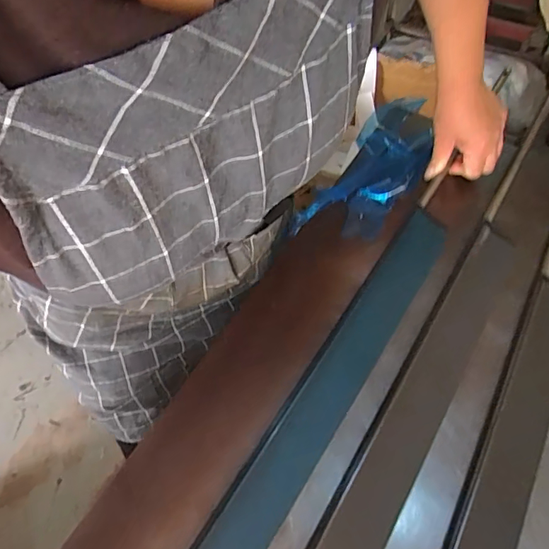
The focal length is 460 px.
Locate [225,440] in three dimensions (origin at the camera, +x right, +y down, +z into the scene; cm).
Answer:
(-4.2, 14.3, 39.6)

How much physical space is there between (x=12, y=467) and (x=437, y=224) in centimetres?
113.6

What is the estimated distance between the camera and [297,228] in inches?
21.43

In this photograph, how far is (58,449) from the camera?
1144 millimetres

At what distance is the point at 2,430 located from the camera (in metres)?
1.158

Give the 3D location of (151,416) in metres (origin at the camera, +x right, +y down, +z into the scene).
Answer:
(-0.167, 0.191, 0.619)

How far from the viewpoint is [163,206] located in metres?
0.255

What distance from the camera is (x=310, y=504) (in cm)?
36.9

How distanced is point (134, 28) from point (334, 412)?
33.3cm

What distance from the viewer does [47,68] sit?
180mm

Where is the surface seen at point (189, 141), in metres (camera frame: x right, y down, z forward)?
(-0.044, -0.068, 0.235)

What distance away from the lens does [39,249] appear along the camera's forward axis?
227 millimetres

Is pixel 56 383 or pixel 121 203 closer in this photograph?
pixel 121 203

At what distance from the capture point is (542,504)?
369 mm

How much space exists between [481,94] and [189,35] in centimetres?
44.2

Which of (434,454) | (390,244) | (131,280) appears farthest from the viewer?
(390,244)

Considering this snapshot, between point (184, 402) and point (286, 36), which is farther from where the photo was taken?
point (184, 402)

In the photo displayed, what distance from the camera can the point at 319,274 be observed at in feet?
1.654

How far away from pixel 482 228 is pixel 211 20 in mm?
431

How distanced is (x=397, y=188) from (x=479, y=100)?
0.133 metres

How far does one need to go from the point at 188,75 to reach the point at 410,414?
0.346m

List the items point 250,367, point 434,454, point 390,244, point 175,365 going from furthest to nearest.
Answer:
point 175,365
point 390,244
point 250,367
point 434,454

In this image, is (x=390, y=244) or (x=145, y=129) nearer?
(x=145, y=129)
